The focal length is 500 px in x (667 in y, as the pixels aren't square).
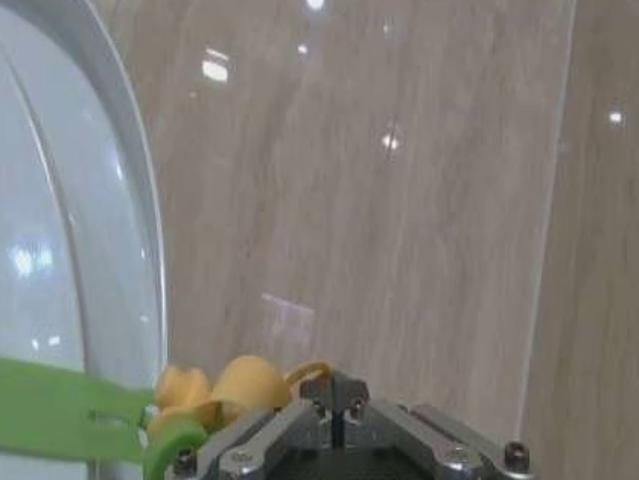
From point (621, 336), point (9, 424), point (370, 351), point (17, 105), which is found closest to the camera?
point (9, 424)

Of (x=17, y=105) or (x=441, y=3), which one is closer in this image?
(x=17, y=105)

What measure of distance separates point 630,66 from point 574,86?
84 millimetres

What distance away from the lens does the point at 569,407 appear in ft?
1.45

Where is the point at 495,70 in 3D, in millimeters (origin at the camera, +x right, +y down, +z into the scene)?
(196, -141, 549)

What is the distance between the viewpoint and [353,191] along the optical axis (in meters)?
0.52

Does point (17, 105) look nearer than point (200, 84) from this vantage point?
Yes

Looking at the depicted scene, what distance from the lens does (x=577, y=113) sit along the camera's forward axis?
52.8 centimetres

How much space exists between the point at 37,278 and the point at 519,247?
1.561 ft

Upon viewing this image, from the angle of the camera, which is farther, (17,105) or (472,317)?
(472,317)

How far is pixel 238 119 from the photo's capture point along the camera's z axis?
0.51 m

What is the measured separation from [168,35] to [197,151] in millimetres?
96

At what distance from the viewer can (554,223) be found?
527 millimetres

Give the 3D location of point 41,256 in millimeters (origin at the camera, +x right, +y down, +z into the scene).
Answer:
(-100, 5, 176)

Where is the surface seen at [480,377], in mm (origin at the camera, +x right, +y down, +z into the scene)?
(165, 105, 505)

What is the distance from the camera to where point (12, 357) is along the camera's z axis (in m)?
0.16

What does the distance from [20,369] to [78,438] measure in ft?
0.08

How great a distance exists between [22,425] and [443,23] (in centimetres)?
50.9

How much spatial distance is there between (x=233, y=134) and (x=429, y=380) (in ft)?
0.90

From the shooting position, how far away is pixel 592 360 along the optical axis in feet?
1.40

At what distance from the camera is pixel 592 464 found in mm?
402

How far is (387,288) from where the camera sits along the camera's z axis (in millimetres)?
506

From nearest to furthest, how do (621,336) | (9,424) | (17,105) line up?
(9,424) → (17,105) → (621,336)
